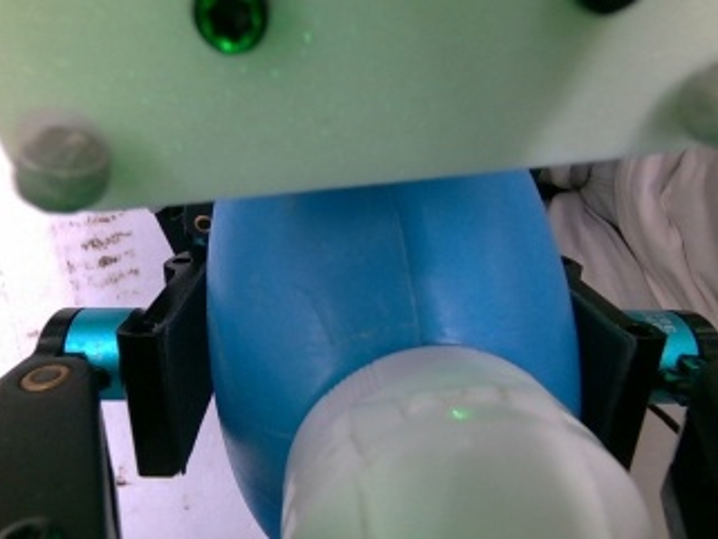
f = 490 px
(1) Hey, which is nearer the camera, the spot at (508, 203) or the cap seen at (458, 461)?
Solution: cap seen at (458, 461)
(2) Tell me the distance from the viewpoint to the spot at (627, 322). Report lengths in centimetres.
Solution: 8.3
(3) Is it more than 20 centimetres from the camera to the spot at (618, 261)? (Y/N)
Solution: Y
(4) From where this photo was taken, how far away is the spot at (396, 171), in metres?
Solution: 0.049
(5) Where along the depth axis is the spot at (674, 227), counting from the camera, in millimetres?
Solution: 402
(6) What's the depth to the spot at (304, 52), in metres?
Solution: 0.040
